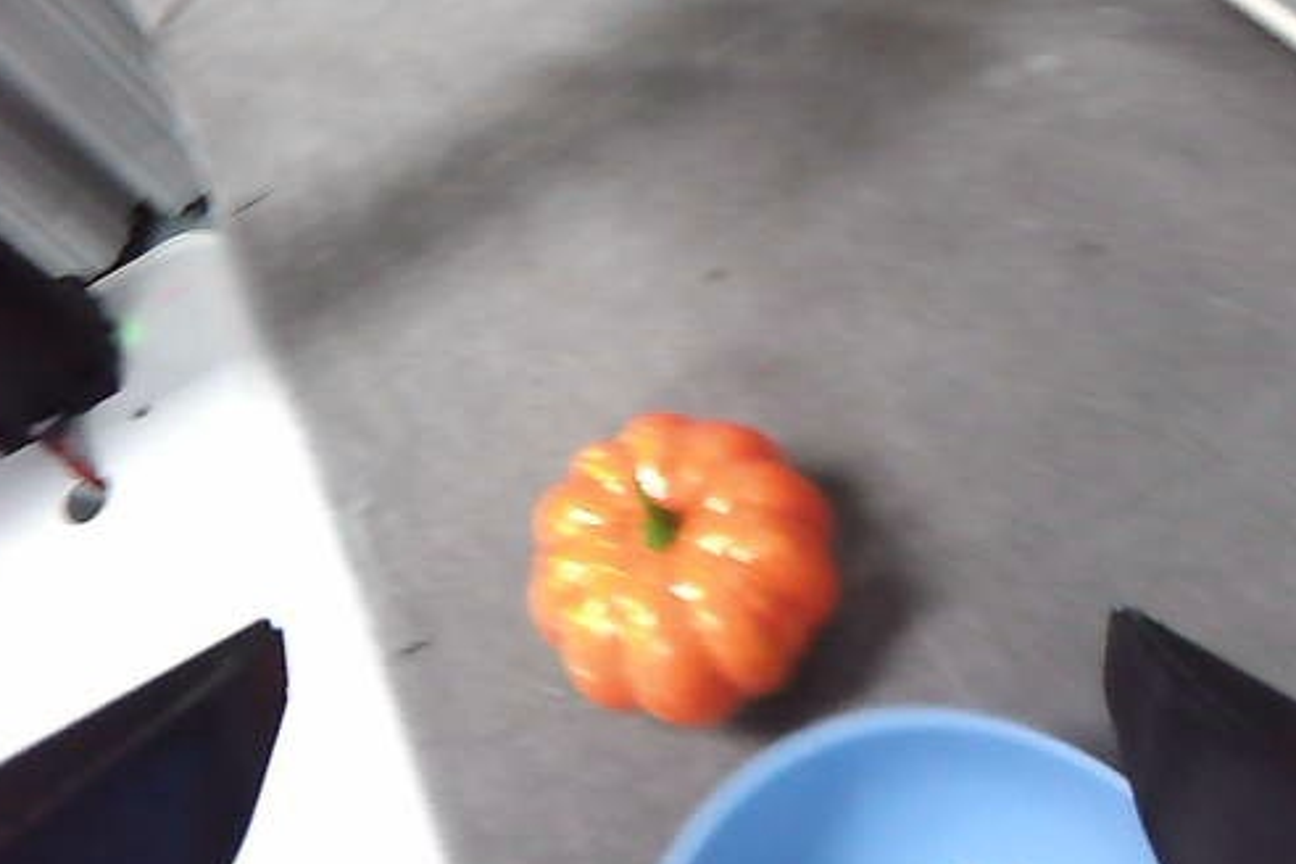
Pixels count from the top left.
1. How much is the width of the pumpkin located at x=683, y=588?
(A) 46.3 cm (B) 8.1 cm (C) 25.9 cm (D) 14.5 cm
(B)
